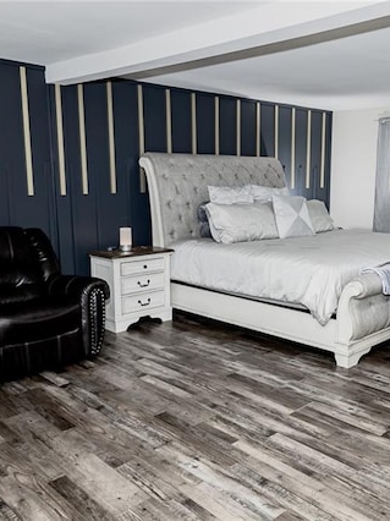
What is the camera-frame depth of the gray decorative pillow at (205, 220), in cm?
503.9
